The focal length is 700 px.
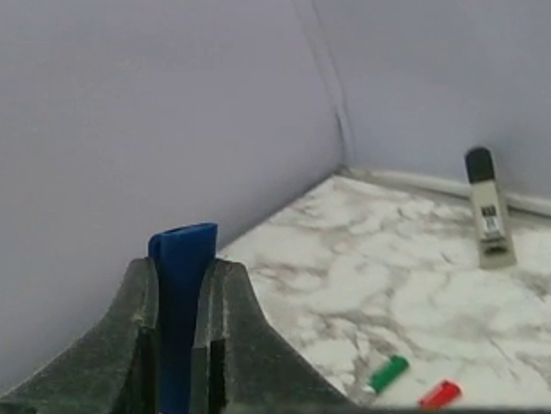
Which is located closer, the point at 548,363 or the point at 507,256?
the point at 548,363

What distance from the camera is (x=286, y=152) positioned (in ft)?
3.078

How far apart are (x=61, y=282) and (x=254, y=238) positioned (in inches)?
9.39

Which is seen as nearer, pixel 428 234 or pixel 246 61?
pixel 428 234

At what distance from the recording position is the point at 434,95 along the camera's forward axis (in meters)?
0.802

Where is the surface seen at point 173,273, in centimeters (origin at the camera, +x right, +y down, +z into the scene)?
(-2.0, 1.3, 13.5)

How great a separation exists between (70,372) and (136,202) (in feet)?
2.459

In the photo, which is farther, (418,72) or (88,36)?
(418,72)

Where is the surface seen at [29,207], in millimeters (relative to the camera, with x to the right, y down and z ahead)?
(-267, 1, 745)

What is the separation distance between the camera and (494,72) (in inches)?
28.38

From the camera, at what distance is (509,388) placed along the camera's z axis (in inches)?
21.52

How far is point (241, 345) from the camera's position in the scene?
9.6cm

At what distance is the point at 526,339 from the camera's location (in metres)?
0.585

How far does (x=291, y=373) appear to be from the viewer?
0.286 feet

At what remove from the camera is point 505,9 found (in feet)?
2.201

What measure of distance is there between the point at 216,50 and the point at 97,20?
15.7 cm

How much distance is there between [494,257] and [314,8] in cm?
39.3
